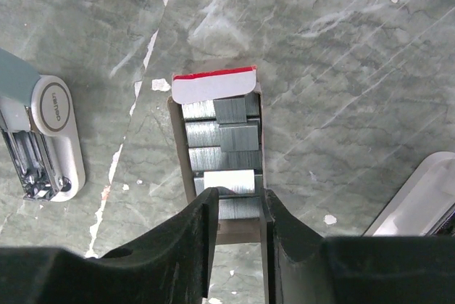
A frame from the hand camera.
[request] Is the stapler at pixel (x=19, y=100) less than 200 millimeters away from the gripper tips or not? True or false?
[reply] true
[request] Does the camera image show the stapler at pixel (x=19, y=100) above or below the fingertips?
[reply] above
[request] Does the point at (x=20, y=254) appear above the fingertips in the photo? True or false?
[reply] false
